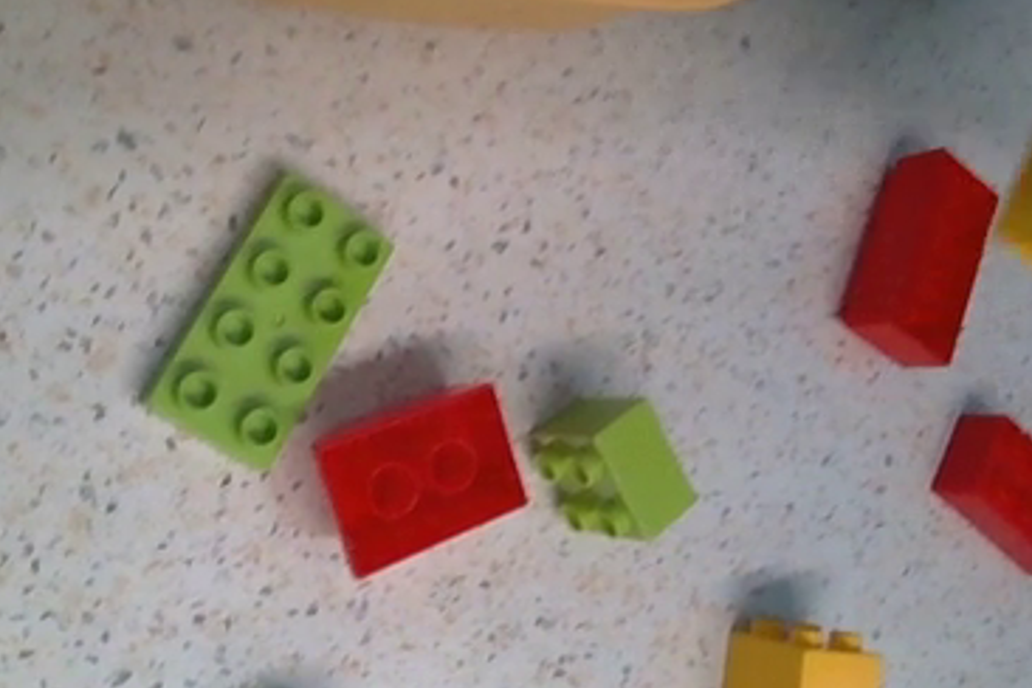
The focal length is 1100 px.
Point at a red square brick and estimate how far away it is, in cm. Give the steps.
Location: (421, 480)
Endpoints: (399, 408), (443, 542)
Size in pixels = √((443 - 399)² + (542 - 408)²) = 141 px
Actual size ≈ 3.3 cm
Depth = focal length × actual size / size in pixels = 1100 × 3.3 / 141 = 25.7 cm
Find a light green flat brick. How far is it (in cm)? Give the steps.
Location: (272, 317)
Endpoints: (202, 439), (345, 206)
Size in pixels = √((345 - 202)² + (439 - 206)²) = 273 px
Actual size ≈ 6.4 cm
Depth = focal length × actual size / size in pixels = 1100 × 6.4 / 273 = 25.8 cm
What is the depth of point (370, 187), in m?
0.274
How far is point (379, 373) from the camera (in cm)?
27.4
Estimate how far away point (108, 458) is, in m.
0.241
